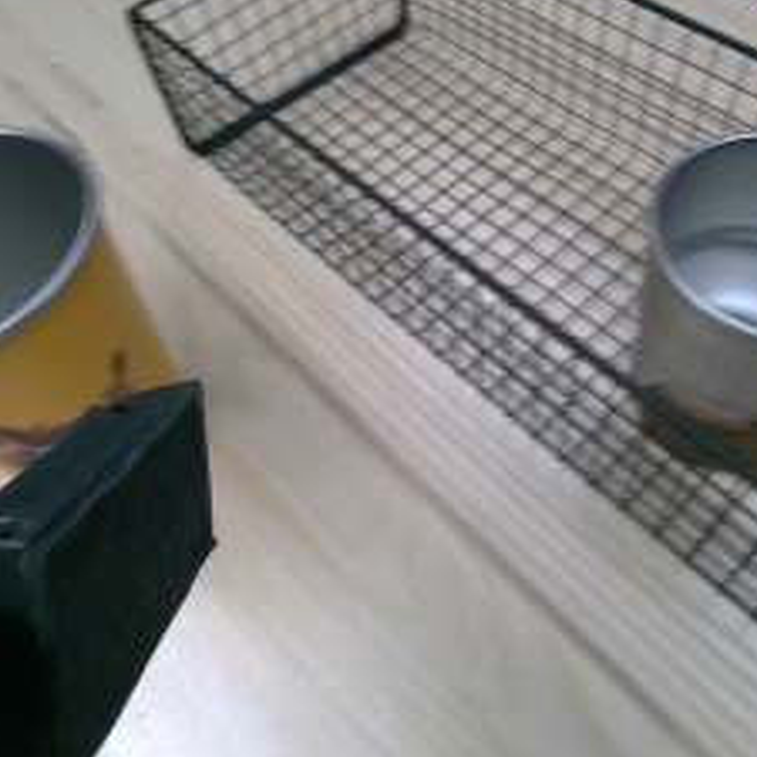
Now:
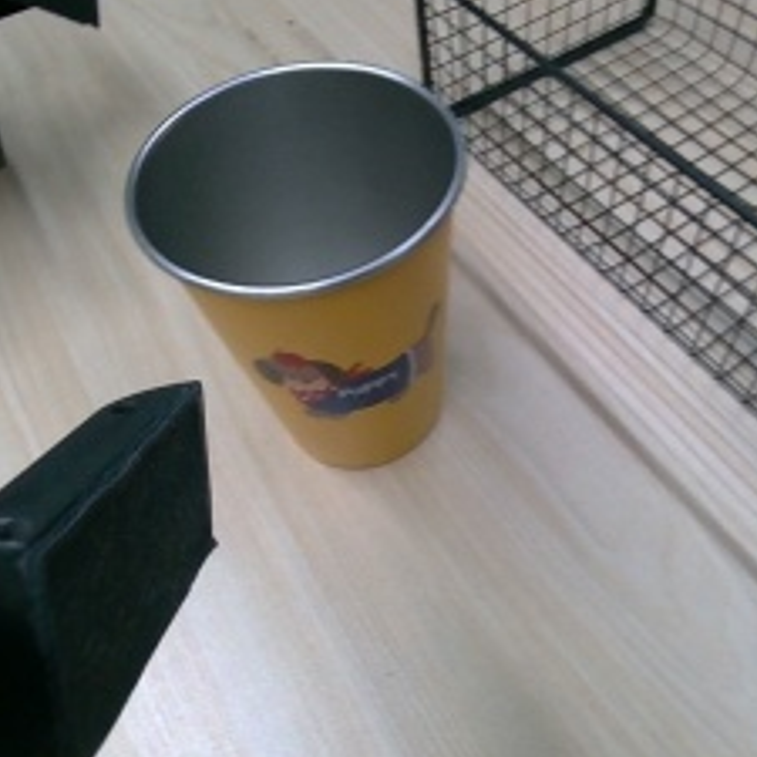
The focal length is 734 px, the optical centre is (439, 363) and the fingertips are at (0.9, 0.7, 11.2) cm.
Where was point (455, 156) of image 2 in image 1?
[87, 207]
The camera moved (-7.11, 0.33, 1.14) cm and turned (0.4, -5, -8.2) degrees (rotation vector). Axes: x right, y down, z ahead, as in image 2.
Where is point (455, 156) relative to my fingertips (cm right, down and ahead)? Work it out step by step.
In image 1: (87, 207)
Lens distortion: small
With the camera's turn undone = (87, 207) rotated by (-0.4, 5, 8.2) degrees = (187, 175)
Disparity in x = 187 − 455 = -268 px
Pixels from centre = 187 − 439 = -252 px
Depth = (focal length × move right − pixels from centre × move ahead) ÷ disparity = (734 × (-7.11) − (-252) × 1.14) ÷ (-268) = (-5218.74 − (-287.28)) ÷ (-268) = -4931.46 ÷ (-268) = 18.4 cm
Right of the camera = (x − centre x) × depth ÷ focal length = (455 − 439) × 18.4 ÷ 734 = 0.4 cm
Down from the camera = (y − centre y) × depth ÷ focal length = (156 − 363) × 18.4 ÷ 734 = -5.2 cm
Offset = (right, down, depth) − fingertips = (0.4, -5.2, 18.4) − (0.9, 0.7, 11.2) = (-0.5, -5.9, 7.2) cm
Between the fingers? no
